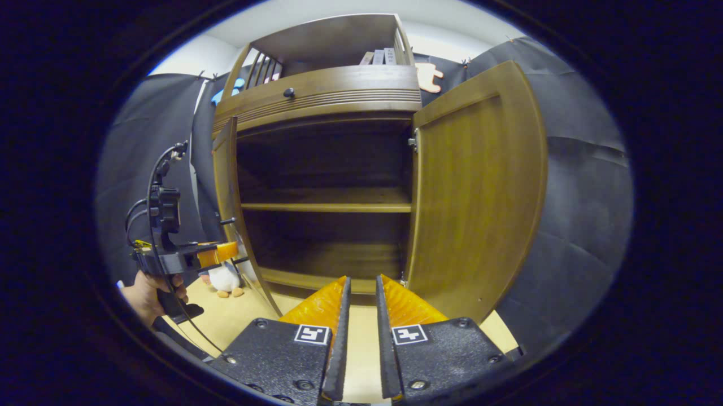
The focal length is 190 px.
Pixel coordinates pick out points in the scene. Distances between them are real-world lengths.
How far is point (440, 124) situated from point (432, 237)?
0.199m

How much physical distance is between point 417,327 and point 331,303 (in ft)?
0.191

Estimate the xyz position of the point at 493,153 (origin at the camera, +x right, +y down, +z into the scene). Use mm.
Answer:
(113, -53, 118)

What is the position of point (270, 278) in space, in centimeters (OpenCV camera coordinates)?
(-29.6, 26.4, 49.2)

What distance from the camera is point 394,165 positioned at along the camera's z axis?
628mm

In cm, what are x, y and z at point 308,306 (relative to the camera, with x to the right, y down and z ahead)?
(-3.3, 7.0, 9.3)

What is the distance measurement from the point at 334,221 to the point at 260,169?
0.392 m

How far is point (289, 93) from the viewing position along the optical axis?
0.291 m

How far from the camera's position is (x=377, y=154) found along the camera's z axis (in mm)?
618

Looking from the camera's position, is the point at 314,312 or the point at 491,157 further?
the point at 491,157

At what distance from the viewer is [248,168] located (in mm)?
514

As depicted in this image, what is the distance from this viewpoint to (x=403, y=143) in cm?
51.9

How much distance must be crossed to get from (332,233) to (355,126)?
535mm

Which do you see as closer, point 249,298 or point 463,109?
point 463,109

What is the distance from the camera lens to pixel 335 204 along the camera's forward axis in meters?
0.402

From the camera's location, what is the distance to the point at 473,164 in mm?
154

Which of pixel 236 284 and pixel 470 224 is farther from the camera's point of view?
pixel 236 284

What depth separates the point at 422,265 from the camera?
324 millimetres

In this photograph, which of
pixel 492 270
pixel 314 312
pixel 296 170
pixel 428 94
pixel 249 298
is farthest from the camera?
pixel 428 94

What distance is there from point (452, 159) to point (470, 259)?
13.6 cm

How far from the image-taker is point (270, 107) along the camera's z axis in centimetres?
31.7

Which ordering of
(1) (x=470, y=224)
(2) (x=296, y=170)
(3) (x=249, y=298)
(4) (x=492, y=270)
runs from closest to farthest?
(4) (x=492, y=270)
(1) (x=470, y=224)
(3) (x=249, y=298)
(2) (x=296, y=170)

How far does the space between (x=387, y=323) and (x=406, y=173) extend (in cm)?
44.6
